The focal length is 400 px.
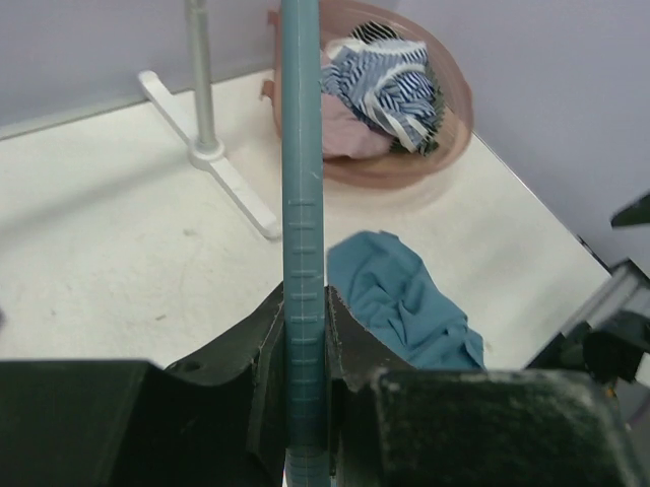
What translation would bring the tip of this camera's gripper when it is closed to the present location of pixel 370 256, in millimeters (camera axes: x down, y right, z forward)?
(-5, 78, 466)

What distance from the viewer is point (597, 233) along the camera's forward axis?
77.7 cm

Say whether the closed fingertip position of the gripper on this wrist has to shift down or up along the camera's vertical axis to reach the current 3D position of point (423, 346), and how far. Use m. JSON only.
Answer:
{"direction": "down", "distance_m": 0.110}

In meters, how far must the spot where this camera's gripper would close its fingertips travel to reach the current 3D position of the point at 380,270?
0.45

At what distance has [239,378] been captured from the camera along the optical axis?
6.1 centimetres

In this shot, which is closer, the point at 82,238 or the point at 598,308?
the point at 82,238

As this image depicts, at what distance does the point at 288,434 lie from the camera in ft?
0.33

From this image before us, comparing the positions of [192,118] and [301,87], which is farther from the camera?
[192,118]

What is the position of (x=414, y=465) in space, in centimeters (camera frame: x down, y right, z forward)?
(1.6, 0.7, 2.9)

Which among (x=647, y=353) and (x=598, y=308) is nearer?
(x=647, y=353)

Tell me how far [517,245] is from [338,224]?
1.110 feet

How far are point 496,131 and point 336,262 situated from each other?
518mm

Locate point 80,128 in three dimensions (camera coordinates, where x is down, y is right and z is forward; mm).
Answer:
(-189, -382, 623)

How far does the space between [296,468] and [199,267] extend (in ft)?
1.61

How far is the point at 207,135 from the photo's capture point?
0.59 meters

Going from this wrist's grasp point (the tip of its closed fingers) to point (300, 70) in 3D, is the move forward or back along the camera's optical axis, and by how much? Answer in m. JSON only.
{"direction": "back", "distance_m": 0.046}

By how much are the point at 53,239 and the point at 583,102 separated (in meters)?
0.88

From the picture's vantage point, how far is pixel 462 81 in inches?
28.61

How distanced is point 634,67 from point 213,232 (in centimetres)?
70.9

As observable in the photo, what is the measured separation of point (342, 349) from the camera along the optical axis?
8.6 cm

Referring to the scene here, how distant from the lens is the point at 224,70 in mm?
744

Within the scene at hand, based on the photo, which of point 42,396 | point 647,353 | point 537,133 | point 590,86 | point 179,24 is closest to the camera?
point 42,396

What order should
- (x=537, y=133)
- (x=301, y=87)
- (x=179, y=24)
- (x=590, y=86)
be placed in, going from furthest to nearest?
(x=537, y=133) > (x=590, y=86) > (x=179, y=24) > (x=301, y=87)

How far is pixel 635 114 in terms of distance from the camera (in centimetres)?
65.1

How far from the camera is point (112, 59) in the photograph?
61.1cm

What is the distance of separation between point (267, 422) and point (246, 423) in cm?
2.2

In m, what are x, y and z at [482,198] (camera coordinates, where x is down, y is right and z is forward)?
(-0.095, 0.306, 0.762)
